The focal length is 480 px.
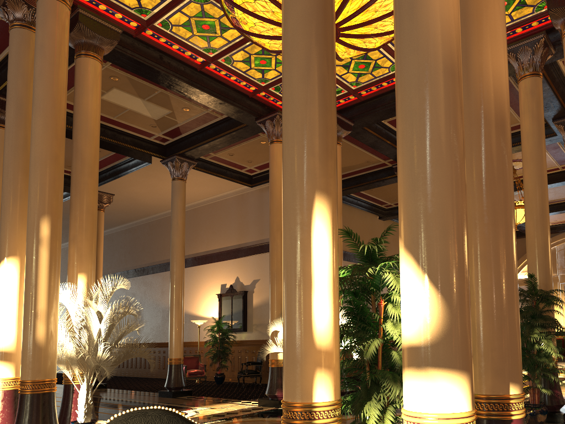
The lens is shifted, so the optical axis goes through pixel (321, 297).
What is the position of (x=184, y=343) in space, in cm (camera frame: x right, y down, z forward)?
(-483, 163, 1715)

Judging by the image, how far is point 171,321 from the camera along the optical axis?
11654 millimetres

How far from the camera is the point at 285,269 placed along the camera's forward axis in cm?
292

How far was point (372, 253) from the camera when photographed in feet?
11.2

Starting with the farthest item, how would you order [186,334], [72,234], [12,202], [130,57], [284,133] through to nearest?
[186,334] → [130,57] → [72,234] → [12,202] → [284,133]

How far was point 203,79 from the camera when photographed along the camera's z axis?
8.80m

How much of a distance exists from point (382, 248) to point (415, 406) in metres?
1.42

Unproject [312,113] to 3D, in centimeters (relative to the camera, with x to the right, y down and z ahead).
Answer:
(-6, -112, 292)

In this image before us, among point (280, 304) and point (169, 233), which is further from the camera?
point (169, 233)

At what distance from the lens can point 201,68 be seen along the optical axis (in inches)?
335

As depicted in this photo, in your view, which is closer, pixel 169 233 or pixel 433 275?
pixel 433 275

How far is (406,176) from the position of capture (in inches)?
96.0

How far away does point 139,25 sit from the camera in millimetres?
7399

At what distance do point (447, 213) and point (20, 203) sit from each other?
5.70 meters

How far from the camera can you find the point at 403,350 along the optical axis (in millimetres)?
2432

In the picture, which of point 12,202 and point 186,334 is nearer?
point 12,202

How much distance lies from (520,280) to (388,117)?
614 inches

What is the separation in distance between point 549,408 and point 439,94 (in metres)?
6.06

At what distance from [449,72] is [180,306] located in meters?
10.2

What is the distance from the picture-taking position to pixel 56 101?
5.55 m

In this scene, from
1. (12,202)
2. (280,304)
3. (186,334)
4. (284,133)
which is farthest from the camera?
(186,334)

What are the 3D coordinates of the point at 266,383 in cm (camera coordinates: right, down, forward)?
(-160, 260, 1453)

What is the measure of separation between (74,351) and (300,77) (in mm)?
4915
